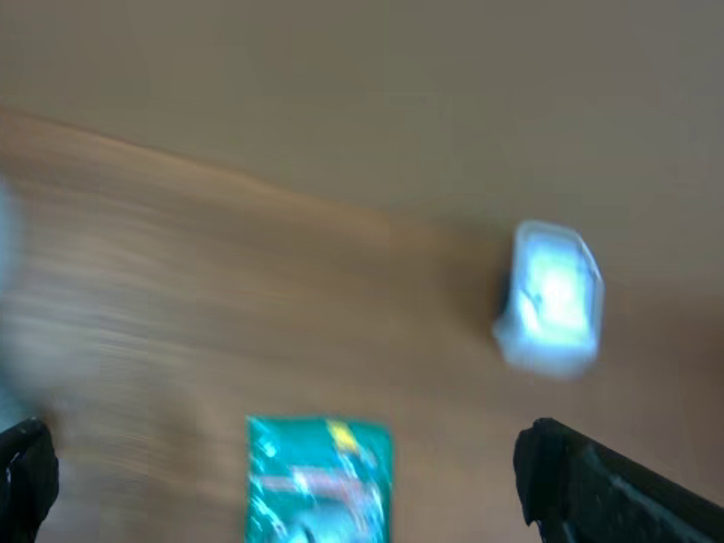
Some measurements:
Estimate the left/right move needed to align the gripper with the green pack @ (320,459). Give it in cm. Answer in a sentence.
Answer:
Centering the tool tip on the green pack @ (320,459) calls for a sideways translation of 2.5 cm right.
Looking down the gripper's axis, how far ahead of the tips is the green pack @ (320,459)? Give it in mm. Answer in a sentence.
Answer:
Looking down the gripper's axis, the fingertips are behind the green pack @ (320,459) by 264 mm.
